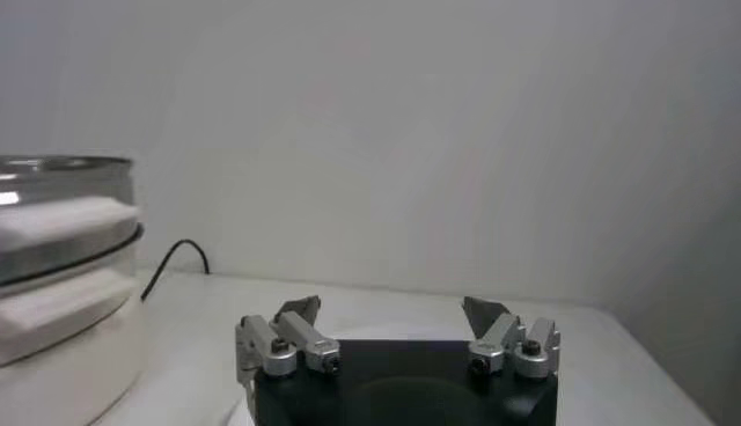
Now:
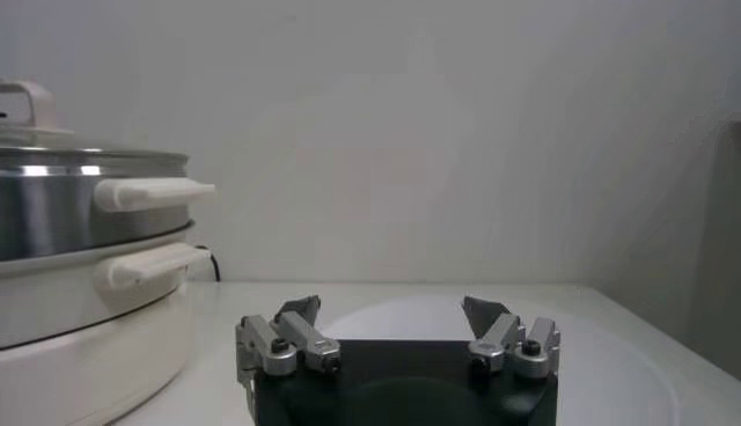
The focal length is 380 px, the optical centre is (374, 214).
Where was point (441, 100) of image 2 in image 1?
[448, 87]
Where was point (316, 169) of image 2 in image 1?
[306, 161]
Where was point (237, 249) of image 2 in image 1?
[226, 242]
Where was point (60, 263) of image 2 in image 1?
out of view
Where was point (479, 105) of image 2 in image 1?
[492, 95]
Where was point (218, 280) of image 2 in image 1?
[207, 273]
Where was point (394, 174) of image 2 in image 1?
[391, 170]
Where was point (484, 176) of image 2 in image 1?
[493, 177]
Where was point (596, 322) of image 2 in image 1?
[604, 366]
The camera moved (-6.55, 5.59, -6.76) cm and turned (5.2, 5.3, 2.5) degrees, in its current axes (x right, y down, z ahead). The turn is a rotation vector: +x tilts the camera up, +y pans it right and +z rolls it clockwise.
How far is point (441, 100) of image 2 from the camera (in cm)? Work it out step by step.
In image 1: (448, 87)
Lens distortion: small
With the camera's turn undone = (448, 87) rotated by (-5.2, -5.3, -2.5) degrees = (406, 123)
Shift in x = 406 - 441 = -35 px
Pixels from centre = 406 - 374 = 32 px
Depth = (focal length * move right - pixels from centre * move ahead) / shift = (380 * (-6.55) - 32 * (-6.76)) / (-35) = (-2489 - (-216.32)) / (-35) = -2272.68 / (-35) = 64.9 cm
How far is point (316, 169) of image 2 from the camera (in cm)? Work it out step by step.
In image 1: (306, 161)
Lens distortion: small
With the camera's turn undone = (306, 161) rotated by (-5.2, -5.3, -2.5) degrees = (268, 199)
Shift in x = 268 - 316 = -48 px
Pixels from centre = 268 - 374 = -106 px
Depth = (focal length * move right - pixels from centre * move ahead) / shift = (380 * (-6.55) - (-106) * (-6.76)) / (-48) = (-2489 - 716.56) / (-48) = -3205.56 / (-48) = 66.8 cm
